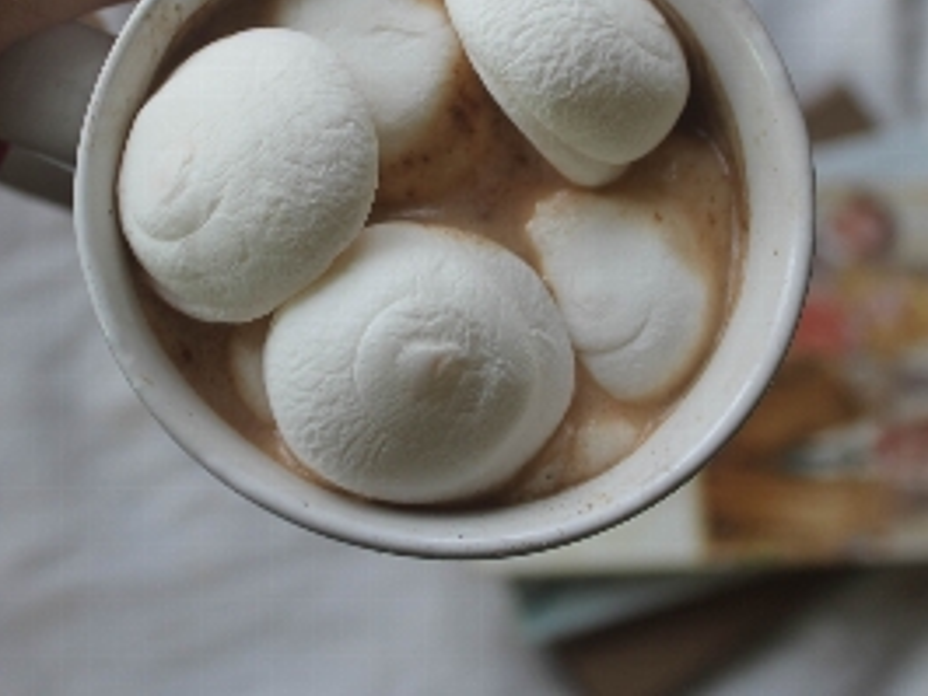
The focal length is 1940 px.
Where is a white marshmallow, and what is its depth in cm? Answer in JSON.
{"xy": [418, 365], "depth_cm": 22.8}
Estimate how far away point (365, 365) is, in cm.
22.8
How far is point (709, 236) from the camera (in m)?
0.255
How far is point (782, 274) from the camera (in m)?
0.246
